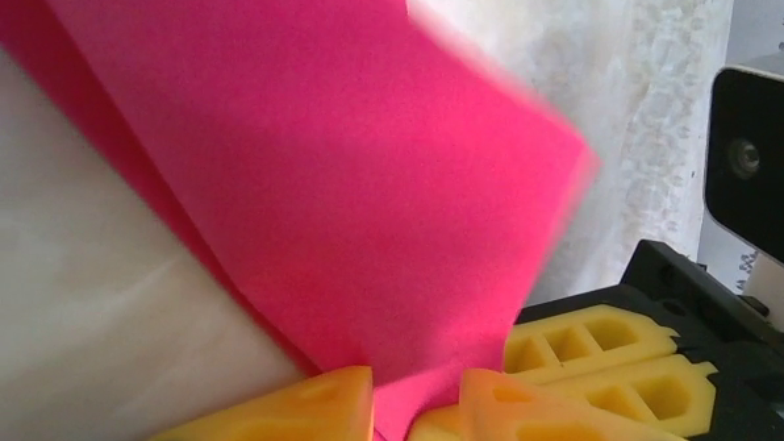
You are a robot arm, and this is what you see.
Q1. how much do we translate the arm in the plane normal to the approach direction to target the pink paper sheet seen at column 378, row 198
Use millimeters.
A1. Shift 6 mm left and 38 mm up.

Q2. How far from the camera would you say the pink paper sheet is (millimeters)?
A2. Looks like 79 mm.

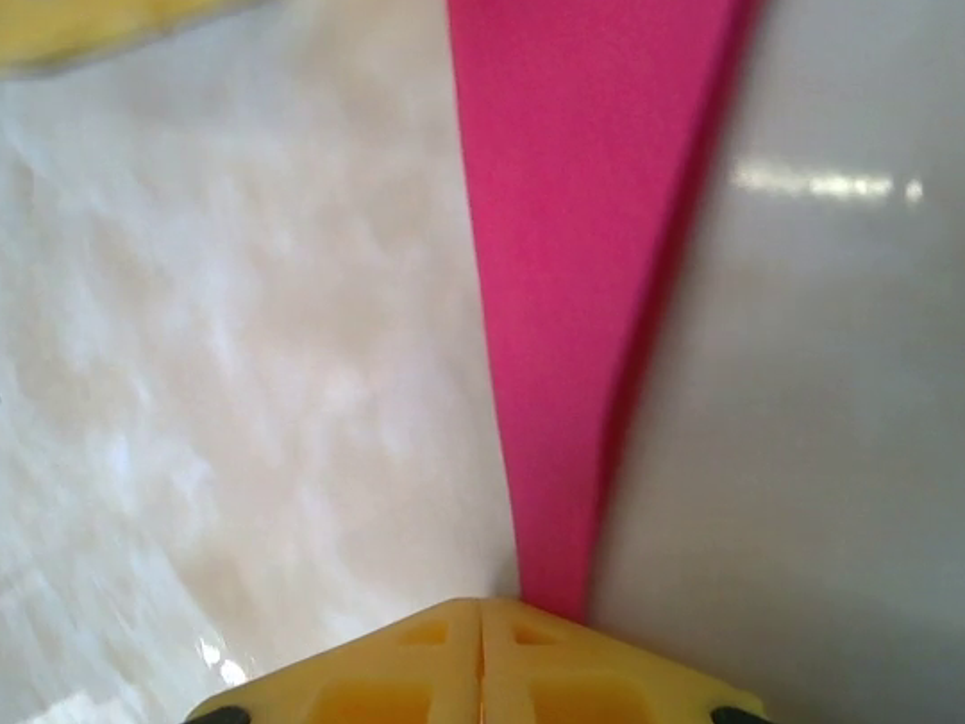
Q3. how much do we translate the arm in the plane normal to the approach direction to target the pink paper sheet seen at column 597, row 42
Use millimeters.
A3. Shift 10 mm right and 71 mm up.

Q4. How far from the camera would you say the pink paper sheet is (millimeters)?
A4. Looks like 67 mm.

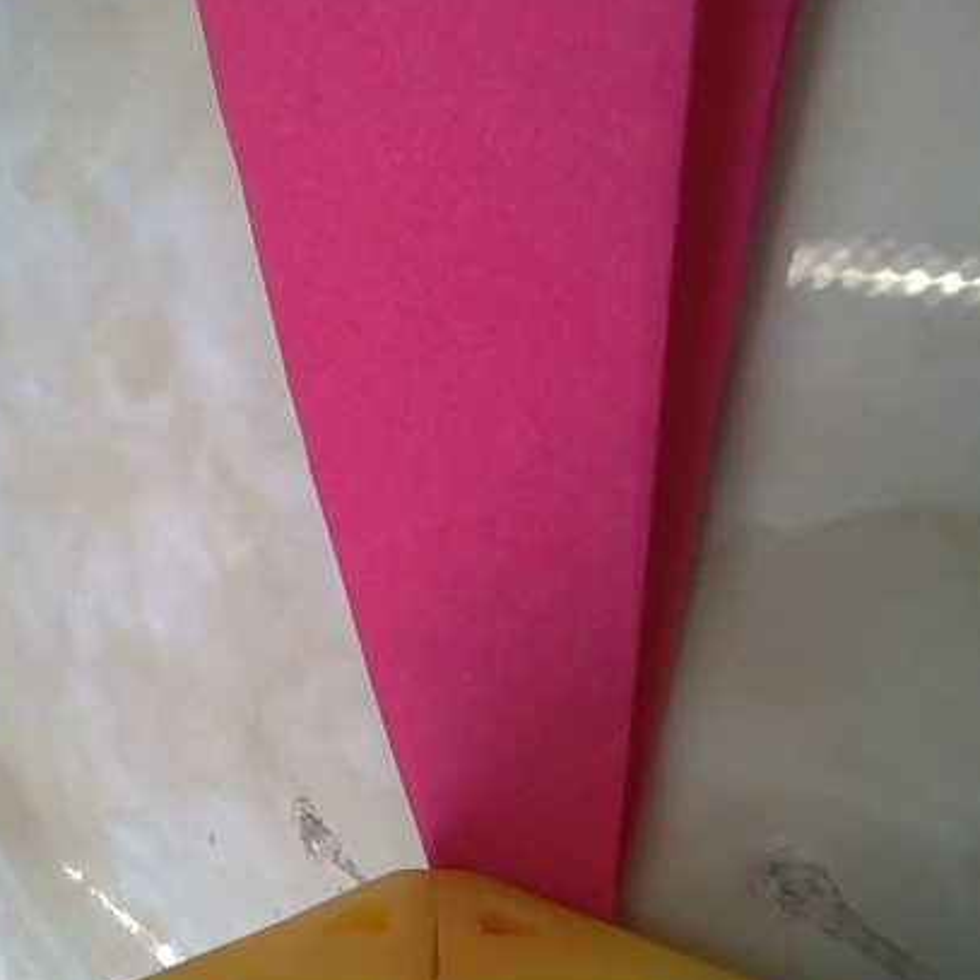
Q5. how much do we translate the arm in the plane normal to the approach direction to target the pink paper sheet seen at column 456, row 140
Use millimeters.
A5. Shift 1 mm right and 70 mm up.

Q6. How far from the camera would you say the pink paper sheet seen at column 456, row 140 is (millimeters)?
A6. Looks like 68 mm.

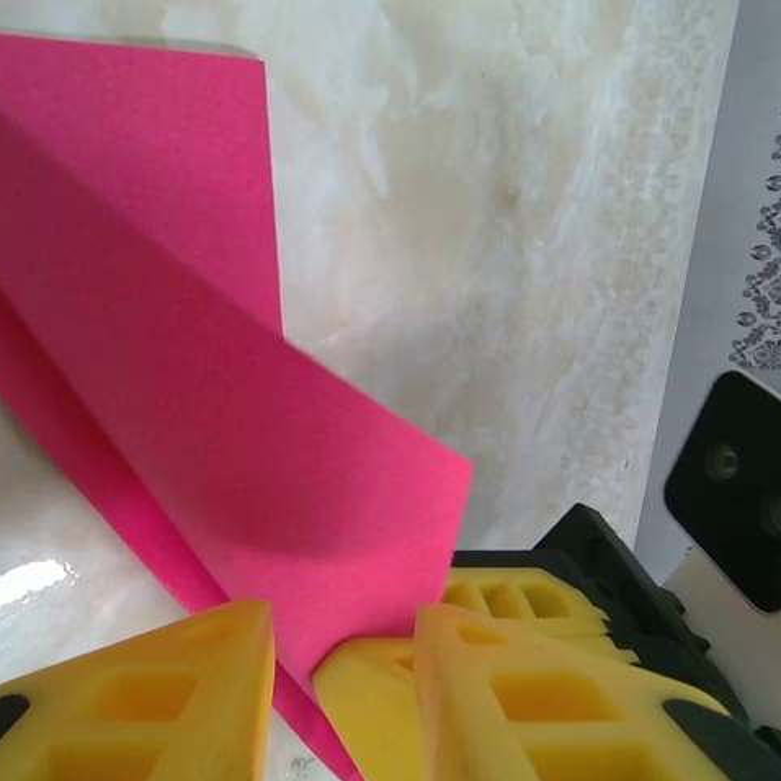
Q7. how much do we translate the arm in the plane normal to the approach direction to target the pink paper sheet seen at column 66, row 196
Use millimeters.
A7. Shift 40 mm left and 58 mm up.

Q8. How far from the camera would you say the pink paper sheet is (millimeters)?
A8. Looks like 90 mm.

